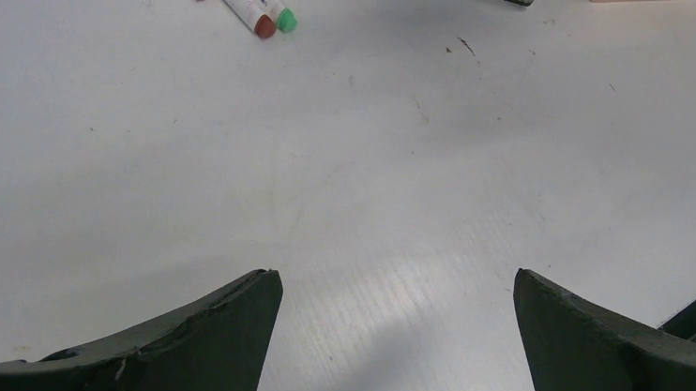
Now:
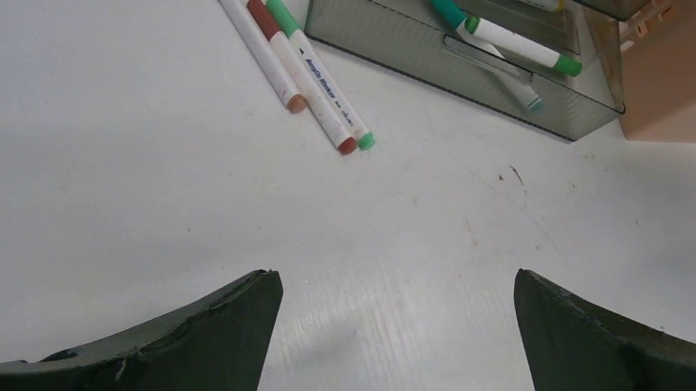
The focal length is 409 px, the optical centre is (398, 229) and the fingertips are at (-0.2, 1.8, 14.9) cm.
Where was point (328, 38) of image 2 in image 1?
out of view
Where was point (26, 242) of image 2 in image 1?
out of view
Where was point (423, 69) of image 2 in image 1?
out of view
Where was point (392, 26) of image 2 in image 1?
out of view
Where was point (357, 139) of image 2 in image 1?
[275, 19]
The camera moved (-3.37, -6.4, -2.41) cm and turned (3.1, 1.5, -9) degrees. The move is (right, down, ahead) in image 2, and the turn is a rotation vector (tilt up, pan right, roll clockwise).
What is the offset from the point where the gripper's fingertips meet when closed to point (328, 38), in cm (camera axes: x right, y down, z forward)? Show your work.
In image 1: out of view, so can't triangulate
Estimated depth ≈ 27.8 cm
Right of the camera = (x − centre x) × depth / focal length = (328 − 398) × 27.8 / 409 = -4.8 cm
Down from the camera = (y − centre y) × depth / focal length = (38 − 229) × 27.8 / 409 = -13.0 cm
Offset = (right, down, depth) − fingertips = (-4.8, -13.0, 27.8) − (-0.2, 1.8, 14.9) = (-4.6, -14.8, 12.9) cm
Between the fingers? no
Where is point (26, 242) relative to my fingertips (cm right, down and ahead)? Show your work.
In image 1: out of view, so can't triangulate
Estimated depth ≈ 20.0 cm
Right of the camera ≈ -18.5 cm
Down from the camera ≈ 0.6 cm
Offset = (right, down, depth) − fingertips = (-18.5, 0.6, 20.0) − (-0.2, 1.8, 14.9) = (-18.3, -1.2, 5.1) cm
Between the fingers? no
